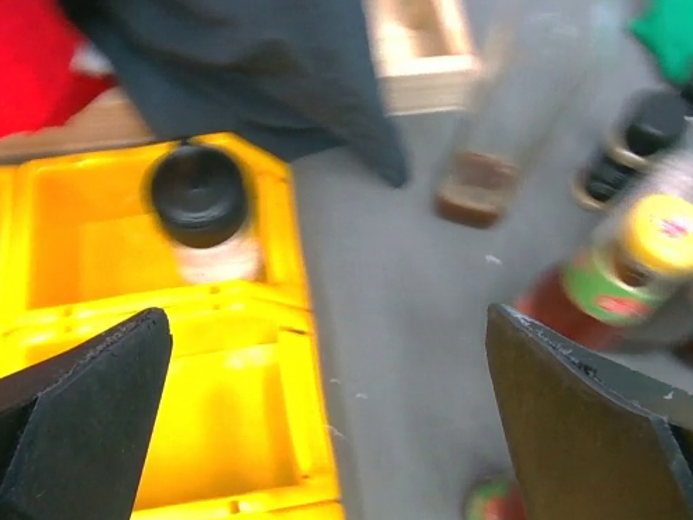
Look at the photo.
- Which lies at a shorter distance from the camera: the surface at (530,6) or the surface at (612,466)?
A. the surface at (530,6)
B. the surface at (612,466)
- B
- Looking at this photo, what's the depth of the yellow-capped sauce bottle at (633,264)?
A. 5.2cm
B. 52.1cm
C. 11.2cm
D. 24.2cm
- D
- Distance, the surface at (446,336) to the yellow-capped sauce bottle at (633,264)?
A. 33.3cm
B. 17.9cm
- B
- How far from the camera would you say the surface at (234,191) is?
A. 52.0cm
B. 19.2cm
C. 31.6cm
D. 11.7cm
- C
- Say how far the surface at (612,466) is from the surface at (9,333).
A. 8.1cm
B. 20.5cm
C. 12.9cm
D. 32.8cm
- D
